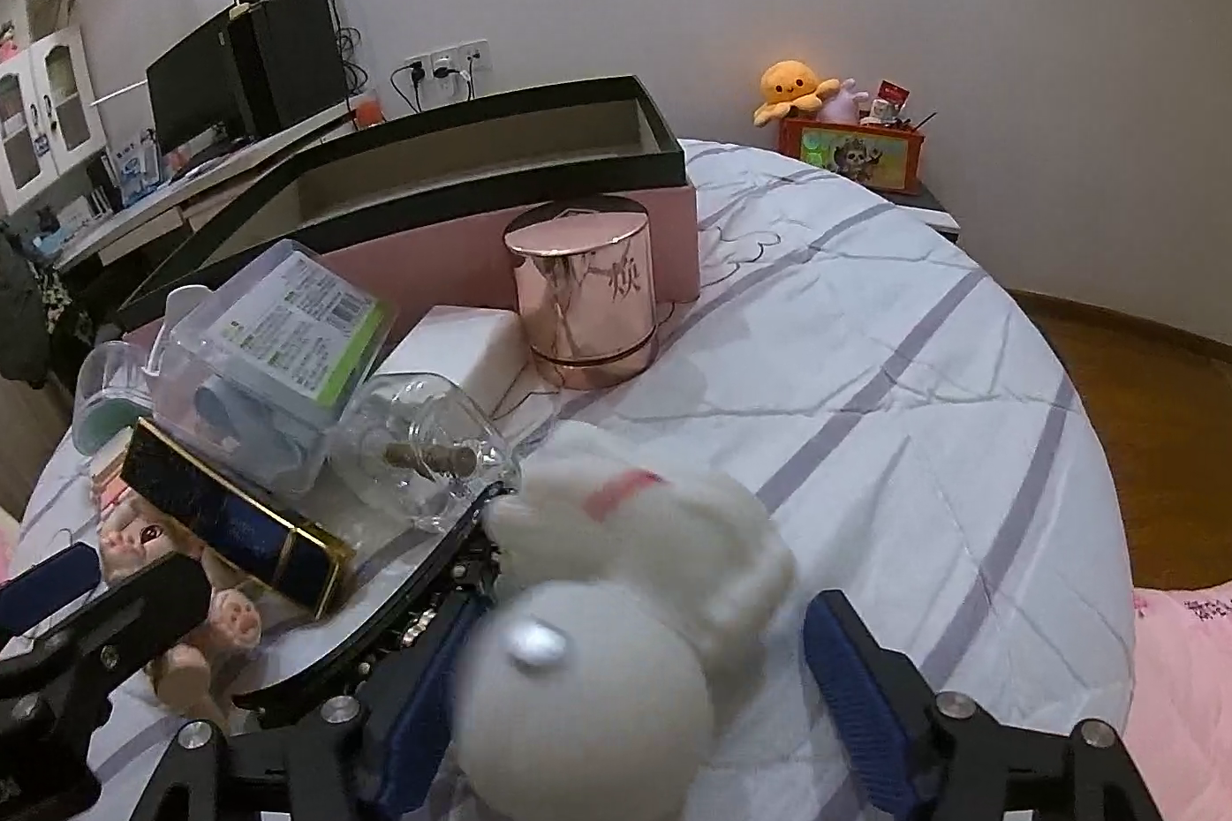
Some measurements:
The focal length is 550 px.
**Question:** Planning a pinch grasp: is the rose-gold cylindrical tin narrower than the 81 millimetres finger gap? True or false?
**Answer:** true

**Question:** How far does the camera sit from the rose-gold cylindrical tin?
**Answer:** 145 millimetres

